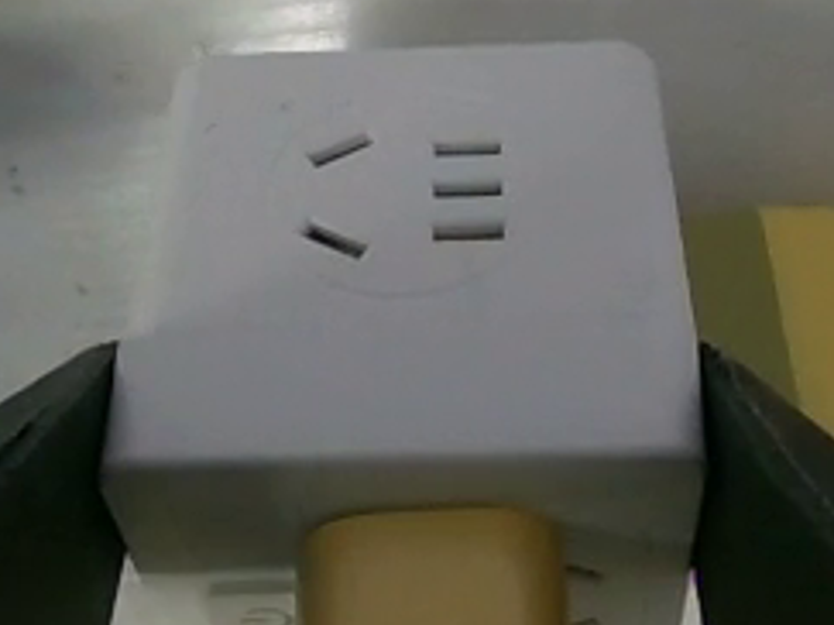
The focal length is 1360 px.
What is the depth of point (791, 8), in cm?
18.2
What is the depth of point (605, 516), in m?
0.12
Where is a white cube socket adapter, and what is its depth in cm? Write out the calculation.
Pixel: (417, 297)
Edge pixels: (117, 393), (694, 370)
Size in pixels = sqrt((694 - 117)^2 + (393 - 370)^2) = 577 px
Physical size ≈ 5.4 cm
Depth = focal length * physical size / size in pixels = 1360 * 5.4 / 577 = 12.7 cm
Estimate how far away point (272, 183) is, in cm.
14.2
